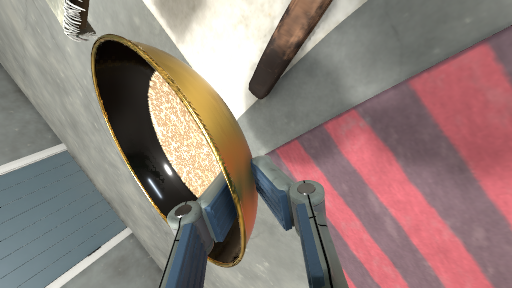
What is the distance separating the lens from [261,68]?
1.110 ft

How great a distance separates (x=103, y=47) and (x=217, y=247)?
0.182 meters

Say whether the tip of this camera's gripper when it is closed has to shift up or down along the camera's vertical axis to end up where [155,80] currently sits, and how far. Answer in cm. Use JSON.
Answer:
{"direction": "up", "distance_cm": 7.9}

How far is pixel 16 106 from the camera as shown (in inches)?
62.30

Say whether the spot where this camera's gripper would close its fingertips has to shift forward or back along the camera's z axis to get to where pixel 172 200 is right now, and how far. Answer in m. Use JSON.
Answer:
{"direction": "forward", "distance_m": 0.116}

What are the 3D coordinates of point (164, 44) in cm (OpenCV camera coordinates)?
(-21.4, -23.2, 48.5)

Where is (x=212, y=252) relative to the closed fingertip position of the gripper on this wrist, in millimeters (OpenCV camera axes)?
(-36, 76, 65)

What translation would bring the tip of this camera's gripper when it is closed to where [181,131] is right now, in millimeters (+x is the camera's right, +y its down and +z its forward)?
(-70, -35, 82)

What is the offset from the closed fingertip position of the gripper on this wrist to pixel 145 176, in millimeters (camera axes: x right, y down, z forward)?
(-125, 15, 117)

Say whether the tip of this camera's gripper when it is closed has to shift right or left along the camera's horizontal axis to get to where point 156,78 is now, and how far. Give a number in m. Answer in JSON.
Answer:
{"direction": "left", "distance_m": 0.083}

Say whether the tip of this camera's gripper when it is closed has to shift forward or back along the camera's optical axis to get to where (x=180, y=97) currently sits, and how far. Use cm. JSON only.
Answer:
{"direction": "back", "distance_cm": 3.0}

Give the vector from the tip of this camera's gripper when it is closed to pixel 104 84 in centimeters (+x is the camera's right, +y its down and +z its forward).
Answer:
(-13.1, -7.5, 5.9)

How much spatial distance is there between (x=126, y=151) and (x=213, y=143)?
0.185 meters

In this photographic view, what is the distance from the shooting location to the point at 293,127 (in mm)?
389

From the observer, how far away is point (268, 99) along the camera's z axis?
0.392 metres

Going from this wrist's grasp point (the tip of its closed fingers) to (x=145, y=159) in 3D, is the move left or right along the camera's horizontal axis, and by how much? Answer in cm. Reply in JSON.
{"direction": "left", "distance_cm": 12.5}

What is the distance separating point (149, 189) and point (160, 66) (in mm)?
186

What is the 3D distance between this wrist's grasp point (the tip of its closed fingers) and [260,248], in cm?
61.5

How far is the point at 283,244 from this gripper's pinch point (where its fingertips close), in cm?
52.5

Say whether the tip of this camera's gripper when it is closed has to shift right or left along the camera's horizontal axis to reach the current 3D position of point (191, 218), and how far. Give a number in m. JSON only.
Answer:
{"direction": "left", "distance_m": 0.023}
